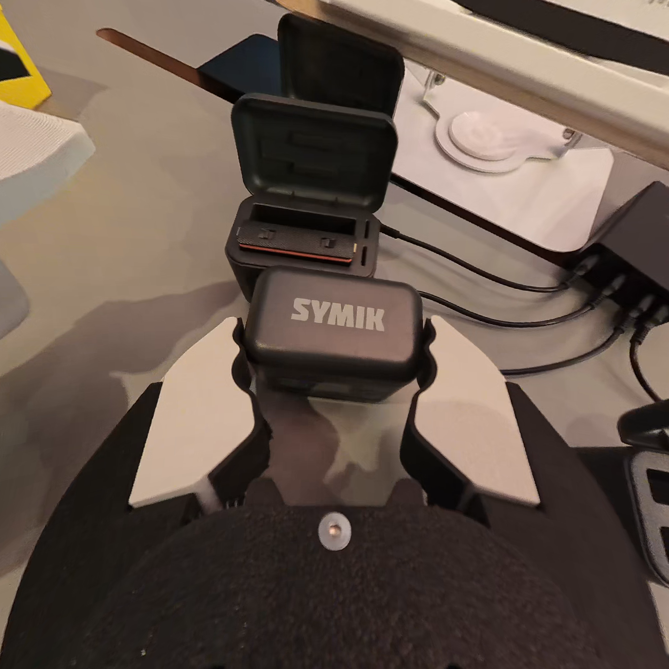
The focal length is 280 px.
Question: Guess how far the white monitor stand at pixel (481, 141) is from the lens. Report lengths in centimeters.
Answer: 24.5 centimeters.

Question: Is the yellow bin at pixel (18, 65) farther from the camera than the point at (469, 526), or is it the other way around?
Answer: The yellow bin at pixel (18, 65).

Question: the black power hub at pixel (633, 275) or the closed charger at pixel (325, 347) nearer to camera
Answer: The closed charger.

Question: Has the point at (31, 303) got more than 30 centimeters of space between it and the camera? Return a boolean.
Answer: False

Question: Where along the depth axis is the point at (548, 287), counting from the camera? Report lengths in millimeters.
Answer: 185 millimeters.

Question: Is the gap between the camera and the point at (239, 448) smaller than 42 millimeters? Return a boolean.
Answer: False

